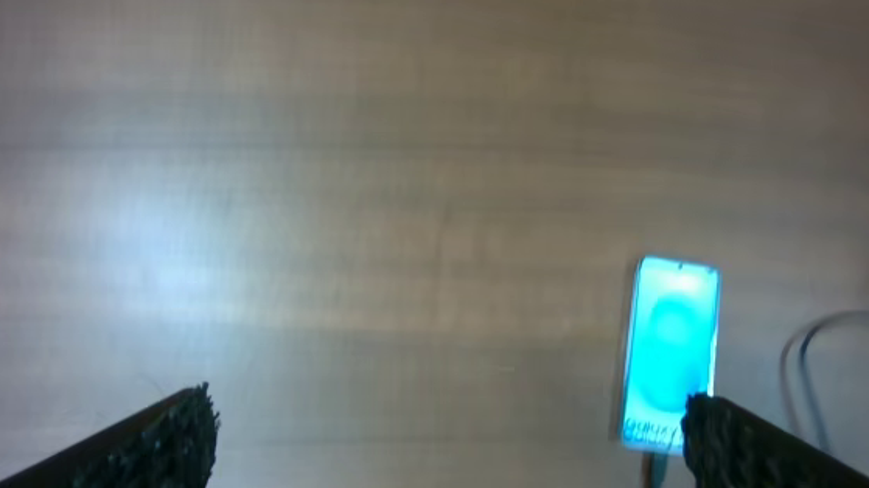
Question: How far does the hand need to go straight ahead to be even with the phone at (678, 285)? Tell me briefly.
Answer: Roughly 286 mm.

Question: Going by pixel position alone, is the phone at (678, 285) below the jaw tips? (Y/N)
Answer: N.

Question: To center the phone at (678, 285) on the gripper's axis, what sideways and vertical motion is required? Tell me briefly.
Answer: Move 180 mm to the right and 143 mm down.

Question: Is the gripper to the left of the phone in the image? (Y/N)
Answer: Y.

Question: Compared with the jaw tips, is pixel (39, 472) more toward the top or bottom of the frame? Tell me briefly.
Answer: Pixel (39, 472) is nearer the bottom of the frame than the jaw tips.

